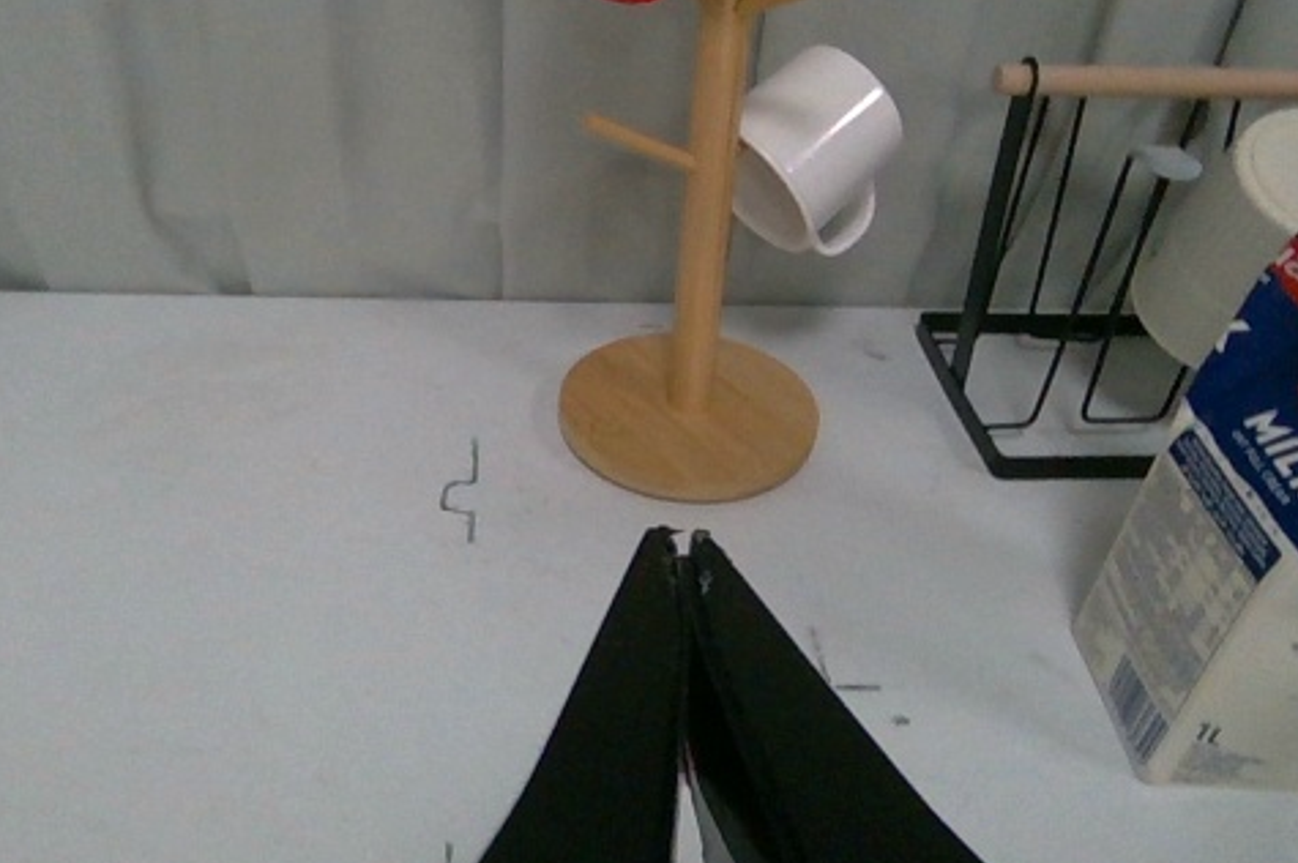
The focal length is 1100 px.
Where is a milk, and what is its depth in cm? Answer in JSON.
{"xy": [1282, 512], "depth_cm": 32.2}
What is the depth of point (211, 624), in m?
0.427
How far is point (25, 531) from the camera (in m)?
0.471
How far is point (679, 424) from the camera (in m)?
0.518
